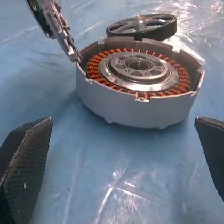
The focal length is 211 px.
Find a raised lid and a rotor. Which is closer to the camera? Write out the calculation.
Raised lid: pixel (45, 11), depth: about 10.0 cm
Rotor: pixel (142, 26), depth: about 24.5 cm
Compare the depths: 10.0 < 24.5
Closer: raised lid
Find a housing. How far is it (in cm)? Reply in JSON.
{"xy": [138, 113], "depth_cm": 12.5}
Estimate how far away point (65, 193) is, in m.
0.108
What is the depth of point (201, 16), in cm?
40.1
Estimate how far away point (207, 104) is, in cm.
17.7
